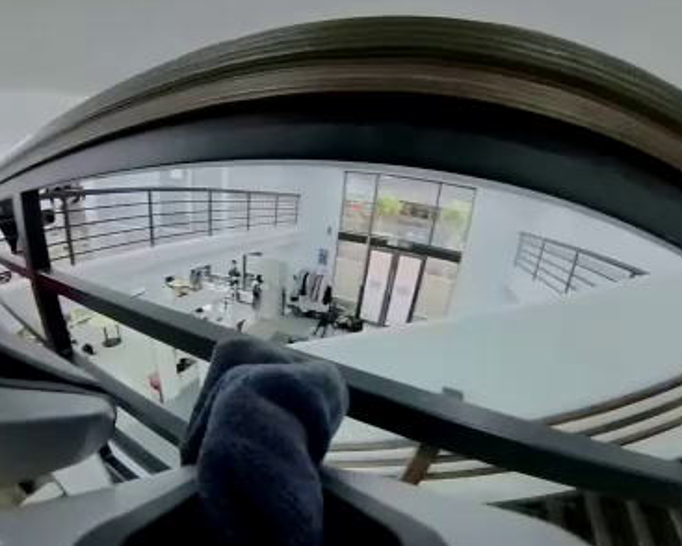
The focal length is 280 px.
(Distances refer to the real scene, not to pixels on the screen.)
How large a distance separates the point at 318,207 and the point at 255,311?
11.853ft

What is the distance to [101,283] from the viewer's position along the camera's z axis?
2.535m

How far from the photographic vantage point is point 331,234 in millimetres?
8199

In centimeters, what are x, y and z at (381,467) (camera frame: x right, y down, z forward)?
(38.1, 144.7, 186.4)

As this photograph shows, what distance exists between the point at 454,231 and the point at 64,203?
25.938 feet

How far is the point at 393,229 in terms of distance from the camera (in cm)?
794.4

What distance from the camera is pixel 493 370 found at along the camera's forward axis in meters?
1.588

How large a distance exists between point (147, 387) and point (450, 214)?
820.3 centimetres

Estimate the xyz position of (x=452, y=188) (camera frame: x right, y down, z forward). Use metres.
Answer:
(2.853, -2.173, 7.317)

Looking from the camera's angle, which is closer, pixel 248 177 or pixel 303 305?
pixel 248 177

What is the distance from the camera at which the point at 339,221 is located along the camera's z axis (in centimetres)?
811.9

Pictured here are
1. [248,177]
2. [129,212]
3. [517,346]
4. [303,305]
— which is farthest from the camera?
[303,305]

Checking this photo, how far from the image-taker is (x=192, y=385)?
449.5 centimetres

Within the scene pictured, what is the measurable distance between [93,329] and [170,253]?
4.857 m

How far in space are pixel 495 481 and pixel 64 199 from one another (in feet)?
15.342

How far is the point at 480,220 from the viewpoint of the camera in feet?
23.450

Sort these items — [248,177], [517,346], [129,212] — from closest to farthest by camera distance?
[517,346] < [129,212] < [248,177]

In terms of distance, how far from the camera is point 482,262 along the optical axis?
7.302 meters

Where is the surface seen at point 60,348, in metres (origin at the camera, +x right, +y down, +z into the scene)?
(-0.556, 0.128, 0.373)

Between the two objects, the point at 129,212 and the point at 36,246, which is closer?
the point at 36,246

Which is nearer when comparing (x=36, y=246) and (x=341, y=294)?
(x=36, y=246)

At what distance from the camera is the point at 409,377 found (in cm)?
174.9

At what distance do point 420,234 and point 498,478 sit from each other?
6.680m
